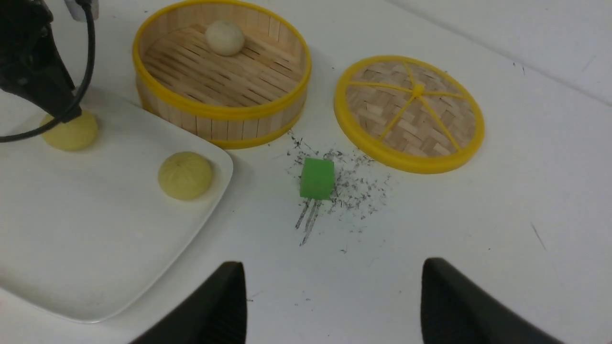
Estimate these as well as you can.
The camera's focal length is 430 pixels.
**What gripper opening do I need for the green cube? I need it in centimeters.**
3.8 cm

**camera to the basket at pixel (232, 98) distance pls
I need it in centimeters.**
55.8 cm

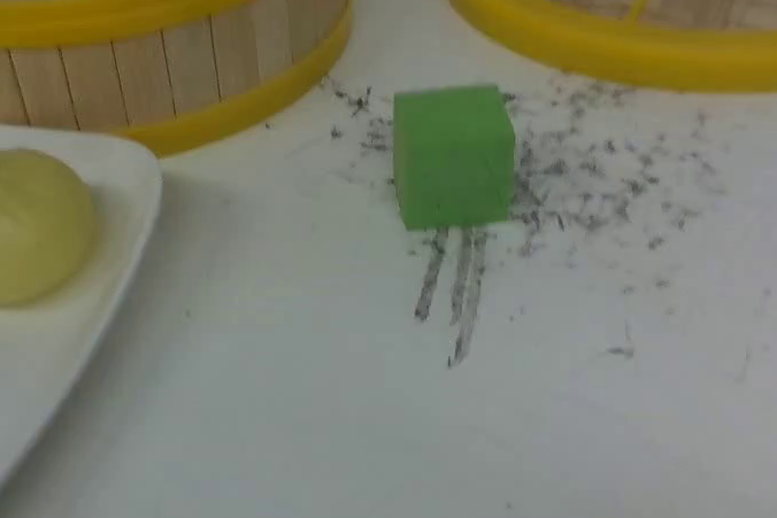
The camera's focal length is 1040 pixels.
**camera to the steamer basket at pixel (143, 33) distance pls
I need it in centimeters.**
36.2 cm

